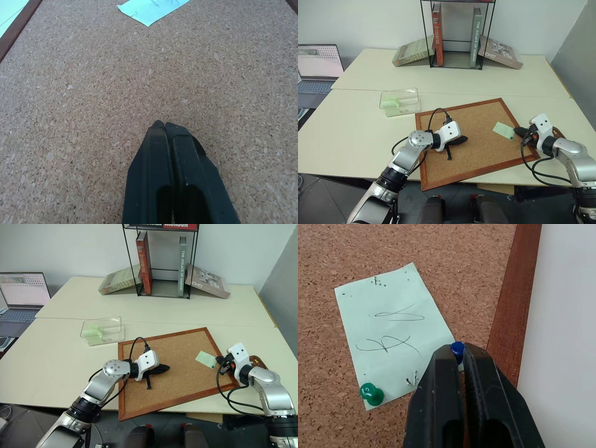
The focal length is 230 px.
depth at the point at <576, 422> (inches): 4.6
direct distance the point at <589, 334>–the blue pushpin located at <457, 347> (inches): 3.8
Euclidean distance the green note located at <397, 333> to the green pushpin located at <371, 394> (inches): 1.4
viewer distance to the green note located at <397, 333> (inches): 4.6
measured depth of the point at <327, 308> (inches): 4.8
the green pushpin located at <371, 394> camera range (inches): 3.6
